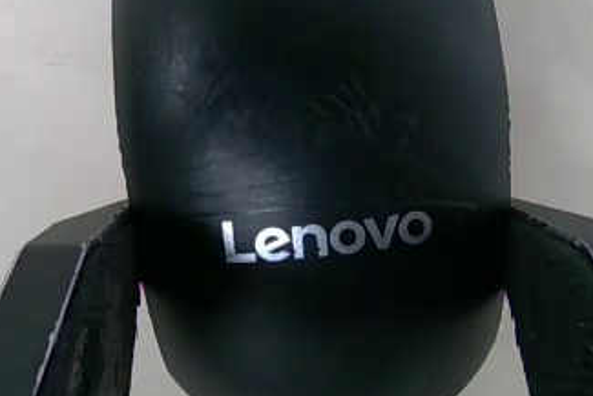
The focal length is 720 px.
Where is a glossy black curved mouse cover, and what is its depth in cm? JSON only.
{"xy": [311, 92], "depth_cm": 8.7}
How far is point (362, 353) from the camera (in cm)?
8.5
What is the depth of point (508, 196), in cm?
9.5
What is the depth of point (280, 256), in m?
0.085
